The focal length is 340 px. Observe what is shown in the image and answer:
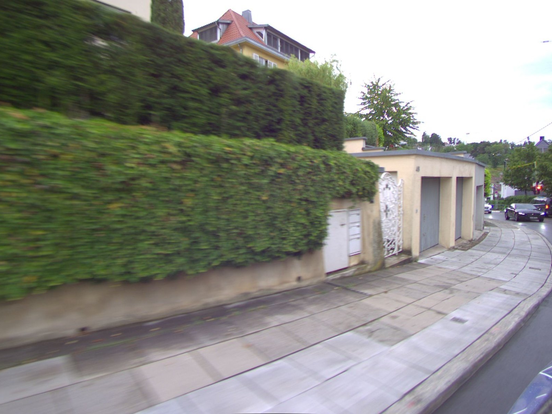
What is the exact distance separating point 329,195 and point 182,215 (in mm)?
2473

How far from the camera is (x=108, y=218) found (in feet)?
10.9

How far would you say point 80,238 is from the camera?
3153 mm

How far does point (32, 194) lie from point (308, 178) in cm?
339

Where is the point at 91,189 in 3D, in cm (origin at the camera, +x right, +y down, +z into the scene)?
(-174, -15, 322)

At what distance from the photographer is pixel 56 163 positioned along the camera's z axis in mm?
3058

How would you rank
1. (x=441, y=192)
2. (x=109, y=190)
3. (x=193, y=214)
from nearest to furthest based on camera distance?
(x=109, y=190) → (x=193, y=214) → (x=441, y=192)

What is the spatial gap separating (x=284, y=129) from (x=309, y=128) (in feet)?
2.18

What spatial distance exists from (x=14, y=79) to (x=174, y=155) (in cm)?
168

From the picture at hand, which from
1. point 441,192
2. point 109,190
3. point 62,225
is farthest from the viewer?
point 441,192

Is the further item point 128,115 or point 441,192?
point 441,192

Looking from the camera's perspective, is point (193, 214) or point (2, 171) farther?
point (193, 214)

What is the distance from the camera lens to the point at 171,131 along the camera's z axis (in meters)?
3.74

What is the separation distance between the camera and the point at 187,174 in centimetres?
383

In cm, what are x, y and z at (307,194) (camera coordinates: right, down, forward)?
(46, -18, 507)

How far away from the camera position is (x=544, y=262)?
350 inches

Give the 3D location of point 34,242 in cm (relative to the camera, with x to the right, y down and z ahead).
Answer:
(-208, 29, 295)

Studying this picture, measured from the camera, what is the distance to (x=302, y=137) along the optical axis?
6.20 metres

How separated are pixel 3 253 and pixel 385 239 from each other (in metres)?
7.61

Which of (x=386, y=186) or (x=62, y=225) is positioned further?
(x=386, y=186)

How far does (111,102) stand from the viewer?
404 cm

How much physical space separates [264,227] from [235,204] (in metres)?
0.55

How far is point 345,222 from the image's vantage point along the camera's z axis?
621 cm
